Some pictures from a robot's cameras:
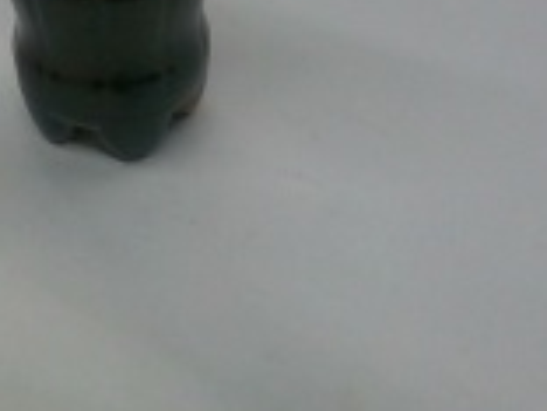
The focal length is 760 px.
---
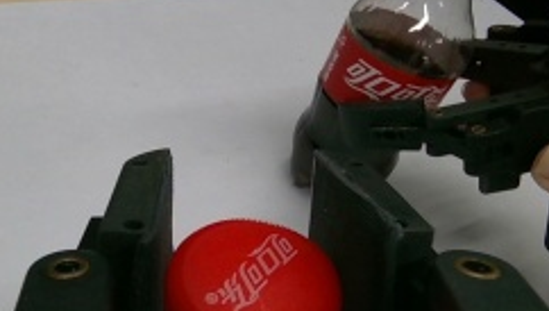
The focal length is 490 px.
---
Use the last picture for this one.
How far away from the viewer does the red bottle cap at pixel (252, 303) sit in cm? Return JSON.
{"value_cm": 8.0}

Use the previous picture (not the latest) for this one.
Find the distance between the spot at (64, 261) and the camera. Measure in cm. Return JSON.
{"value_cm": 21.3}

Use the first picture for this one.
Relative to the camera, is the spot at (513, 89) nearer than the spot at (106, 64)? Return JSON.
{"value": false}

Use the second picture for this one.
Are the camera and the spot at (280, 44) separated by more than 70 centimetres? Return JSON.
{"value": false}

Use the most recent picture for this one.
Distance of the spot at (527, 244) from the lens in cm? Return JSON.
{"value_cm": 34.4}

